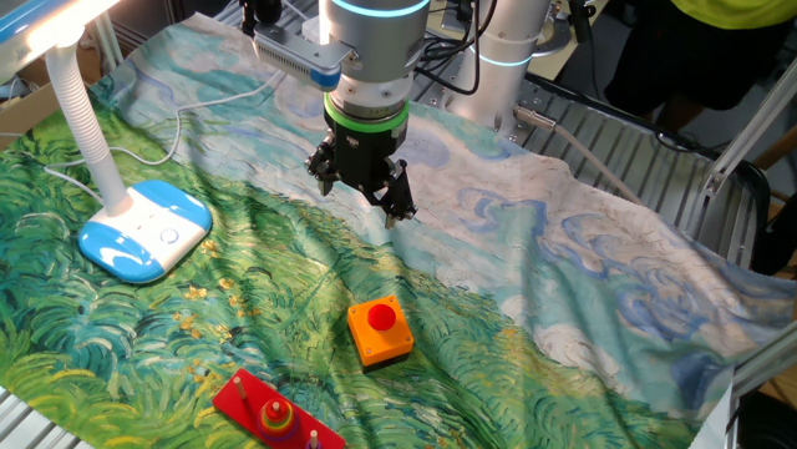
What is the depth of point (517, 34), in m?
0.966
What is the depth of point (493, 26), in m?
0.968
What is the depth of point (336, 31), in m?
0.484
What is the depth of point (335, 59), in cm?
50.8
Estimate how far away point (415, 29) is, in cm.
49.3
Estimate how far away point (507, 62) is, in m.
1.012
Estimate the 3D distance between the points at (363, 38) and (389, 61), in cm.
3.4
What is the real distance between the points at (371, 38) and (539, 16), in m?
0.575
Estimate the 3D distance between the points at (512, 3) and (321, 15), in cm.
52.7
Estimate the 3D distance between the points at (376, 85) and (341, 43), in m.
0.051
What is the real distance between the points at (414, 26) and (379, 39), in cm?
3.3
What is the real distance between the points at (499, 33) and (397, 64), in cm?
52.8
